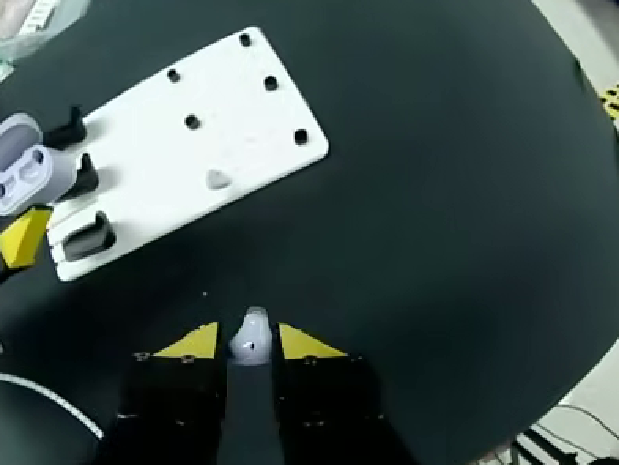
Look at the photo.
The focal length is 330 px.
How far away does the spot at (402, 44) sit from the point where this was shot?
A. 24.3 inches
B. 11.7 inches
B.
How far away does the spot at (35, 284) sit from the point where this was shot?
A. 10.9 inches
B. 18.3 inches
A.
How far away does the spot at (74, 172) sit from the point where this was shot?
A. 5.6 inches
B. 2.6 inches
A.
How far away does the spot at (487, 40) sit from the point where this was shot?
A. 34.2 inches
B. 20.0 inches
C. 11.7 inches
C.
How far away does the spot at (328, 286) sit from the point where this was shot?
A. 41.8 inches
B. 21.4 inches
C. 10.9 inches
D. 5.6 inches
C.
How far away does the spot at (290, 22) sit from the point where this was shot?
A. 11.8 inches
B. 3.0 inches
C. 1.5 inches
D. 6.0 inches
A.
